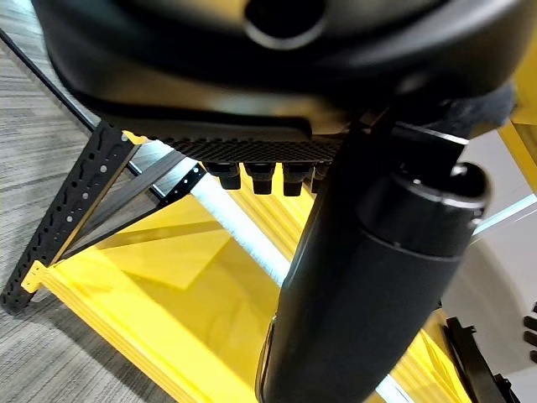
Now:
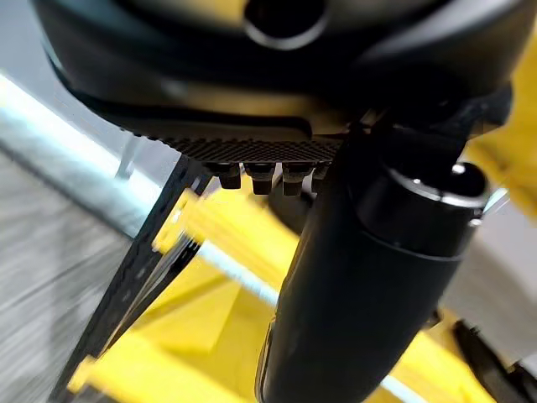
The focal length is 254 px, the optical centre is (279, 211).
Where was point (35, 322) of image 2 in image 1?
[1, 220]
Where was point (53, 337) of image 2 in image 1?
[19, 238]
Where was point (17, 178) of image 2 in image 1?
[14, 72]
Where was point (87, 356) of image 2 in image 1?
[42, 260]
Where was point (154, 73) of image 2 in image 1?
on the gripper
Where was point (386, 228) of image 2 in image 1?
on the gripper
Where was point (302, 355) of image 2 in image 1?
on the gripper
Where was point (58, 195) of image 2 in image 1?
[54, 100]
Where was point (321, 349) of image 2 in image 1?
on the gripper
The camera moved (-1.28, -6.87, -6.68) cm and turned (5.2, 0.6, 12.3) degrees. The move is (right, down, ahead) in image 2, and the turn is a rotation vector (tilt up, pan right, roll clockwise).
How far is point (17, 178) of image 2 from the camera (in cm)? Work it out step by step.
In image 1: (14, 72)
Lens distortion: too large to triangulate
Estimated depth ≈ 89.2 cm
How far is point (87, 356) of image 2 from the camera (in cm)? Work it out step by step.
In image 1: (42, 260)
Lens distortion: small
With the camera's turn undone = (42, 260) rotated by (-5.2, -0.6, -12.3) degrees = (48, 337)
Disparity in x = 48 - 87 = -39 px
Pixels from centre = 48 - 279 = -231 px
Depth = (focal length × move right - pixels from centre × move ahead) / disparity = (254 × (-1.28) - (-231) × (-6.68)) / (-39) = (-325.12 - 1543.08) / (-39) = -1868.2 / (-39) = 47.9 cm
